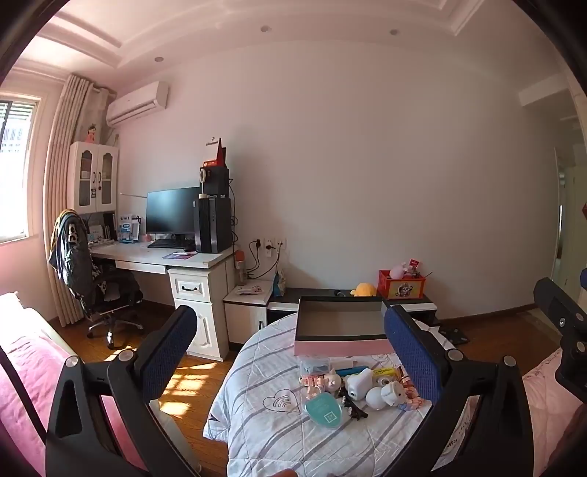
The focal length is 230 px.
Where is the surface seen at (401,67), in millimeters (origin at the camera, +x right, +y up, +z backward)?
(1000, 1551, -1375)

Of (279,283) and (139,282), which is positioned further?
(139,282)

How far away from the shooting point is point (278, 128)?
5.250 ft

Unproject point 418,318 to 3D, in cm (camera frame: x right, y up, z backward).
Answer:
(90.3, -53.7, -133.1)

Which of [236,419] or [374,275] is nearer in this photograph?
[236,419]

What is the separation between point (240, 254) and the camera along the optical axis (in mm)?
1650

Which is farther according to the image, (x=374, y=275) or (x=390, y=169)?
(x=374, y=275)

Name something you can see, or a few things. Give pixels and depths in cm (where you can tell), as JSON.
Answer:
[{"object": "white desk", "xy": [159, 255], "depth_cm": 137.4}, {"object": "teal oval case", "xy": [325, 410], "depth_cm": 28.5}, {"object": "draped chair", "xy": [84, 272]}, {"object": "round table", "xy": [264, 433], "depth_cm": 26.9}, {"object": "pink box", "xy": [343, 347], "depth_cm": 47.8}]

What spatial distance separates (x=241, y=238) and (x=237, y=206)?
0.816ft

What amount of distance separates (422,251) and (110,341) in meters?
2.61

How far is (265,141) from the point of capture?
1.62 meters

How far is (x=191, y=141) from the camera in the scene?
5.561 ft

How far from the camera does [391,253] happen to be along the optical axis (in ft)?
5.35

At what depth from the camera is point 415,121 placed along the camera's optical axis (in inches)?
57.12

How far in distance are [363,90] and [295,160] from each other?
85.3 centimetres

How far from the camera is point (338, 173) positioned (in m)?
1.60

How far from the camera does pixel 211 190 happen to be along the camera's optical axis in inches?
56.50

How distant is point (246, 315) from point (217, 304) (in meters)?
0.21
